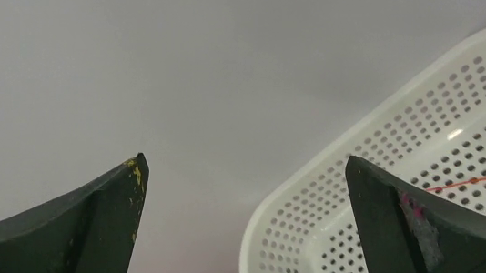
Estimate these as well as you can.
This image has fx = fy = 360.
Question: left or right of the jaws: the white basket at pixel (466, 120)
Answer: I'm going with right.

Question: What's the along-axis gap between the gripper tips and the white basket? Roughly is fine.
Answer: Roughly 5 in ahead of the tips.

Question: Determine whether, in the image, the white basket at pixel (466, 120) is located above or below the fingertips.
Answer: In the image, the white basket at pixel (466, 120) is above the fingertips.

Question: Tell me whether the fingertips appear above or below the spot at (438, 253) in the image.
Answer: The fingertips appear above the spot at (438, 253) in the image.

